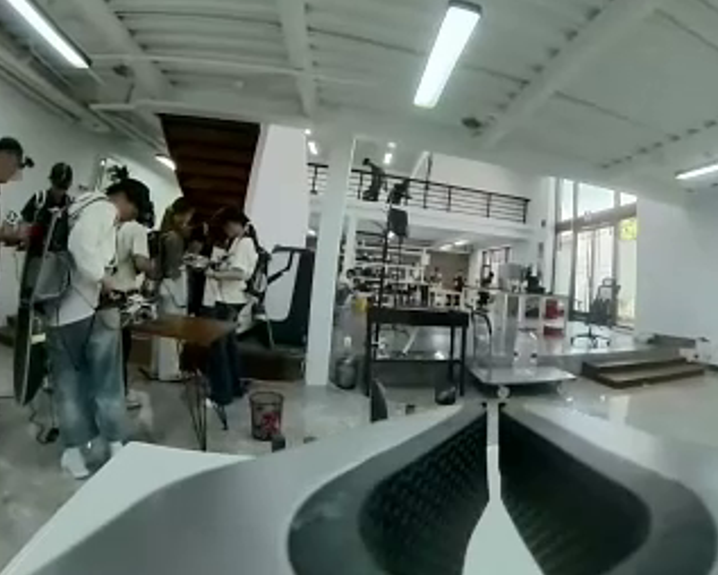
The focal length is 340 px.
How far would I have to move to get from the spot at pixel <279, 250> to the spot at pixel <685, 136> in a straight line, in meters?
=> 4.758 meters.
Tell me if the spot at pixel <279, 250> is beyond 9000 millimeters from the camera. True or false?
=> False.
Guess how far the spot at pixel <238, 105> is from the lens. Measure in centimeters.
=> 354.6 centimeters.
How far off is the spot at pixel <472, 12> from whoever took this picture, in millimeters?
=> 1384 millimeters.
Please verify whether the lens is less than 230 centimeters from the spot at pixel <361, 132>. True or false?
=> False.
